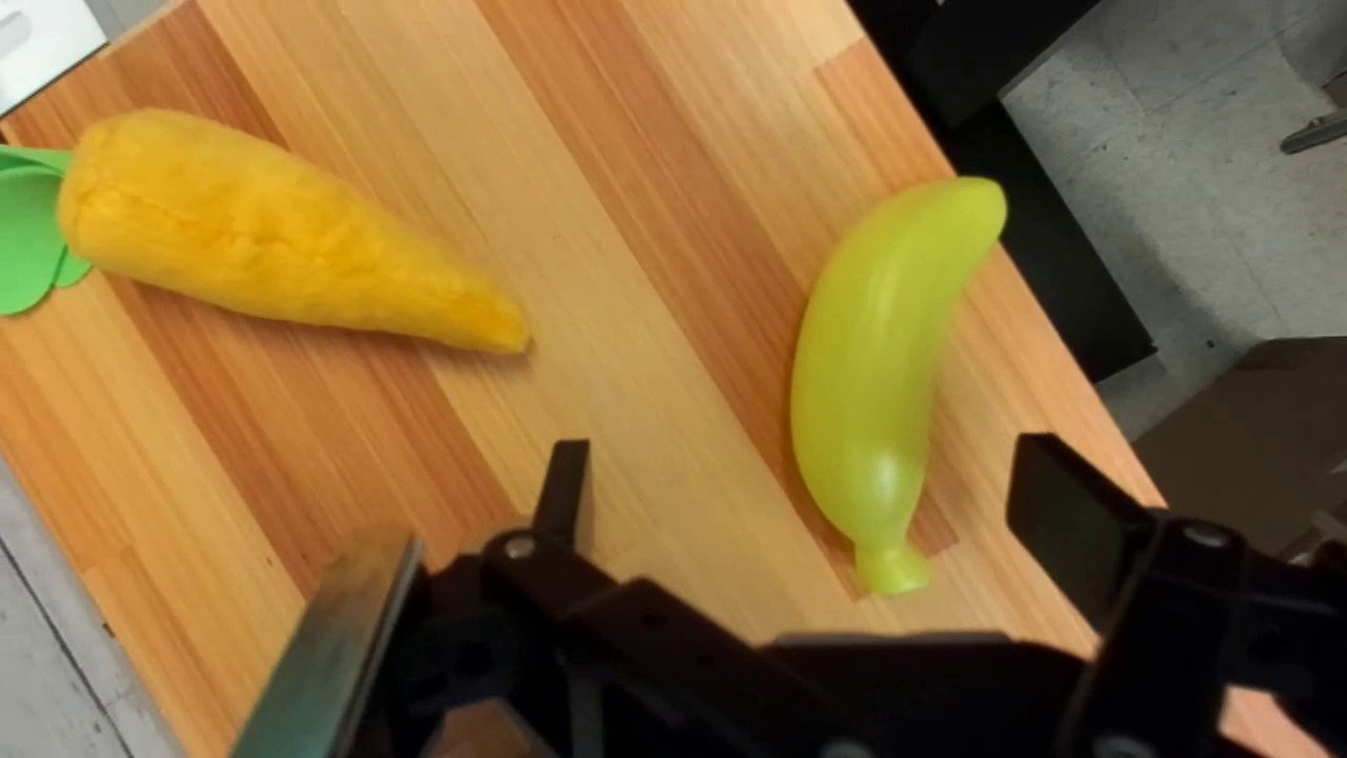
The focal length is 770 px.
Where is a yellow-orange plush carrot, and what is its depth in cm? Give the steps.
Pixel: (285, 232)
Edges: (279, 320), (324, 171)
Size in the image = sqrt((324 - 279)^2 + (320 - 171)^2) = 156 px
Actual size ≈ 3.9 cm
Distance = focal length * actual size / size in the image = 770 * 3.9 / 156 = 19.2 cm
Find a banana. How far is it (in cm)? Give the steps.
Pixel: (879, 358)
Edges: (845, 536), (922, 186)
Size in the image = sqrt((922 - 845)^2 + (536 - 186)^2) = 358 px
Actual size ≈ 9.4 cm
Distance = focal length * actual size / size in the image = 770 * 9.4 / 358 = 20.2 cm
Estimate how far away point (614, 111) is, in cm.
21.7
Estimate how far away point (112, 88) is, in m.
0.22
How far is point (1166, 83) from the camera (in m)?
0.79
